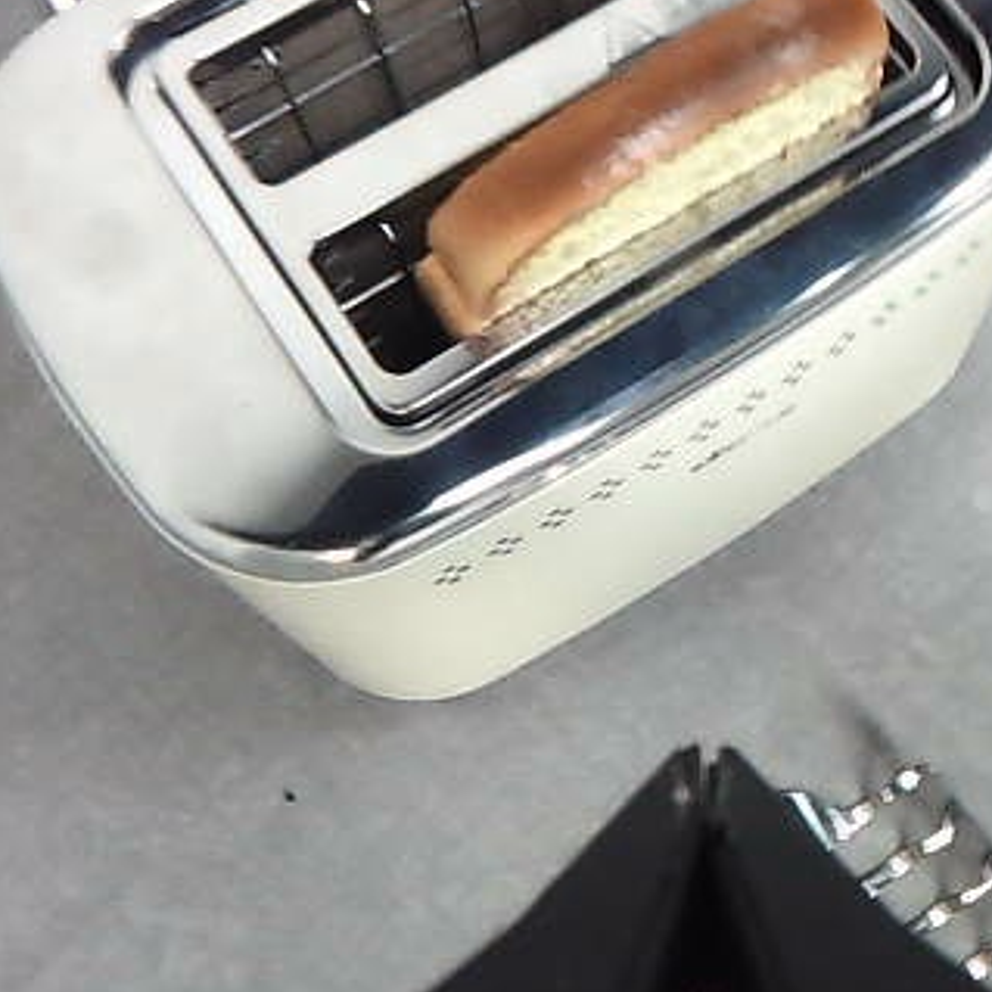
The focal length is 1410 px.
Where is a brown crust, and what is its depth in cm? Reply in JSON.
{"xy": [816, 23], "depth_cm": 30.1}
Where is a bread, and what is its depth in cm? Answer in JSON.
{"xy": [691, 132], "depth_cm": 29.5}
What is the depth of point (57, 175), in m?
0.305
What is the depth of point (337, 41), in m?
0.343
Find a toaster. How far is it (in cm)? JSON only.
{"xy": [216, 157], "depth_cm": 30.8}
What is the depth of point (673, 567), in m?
0.448
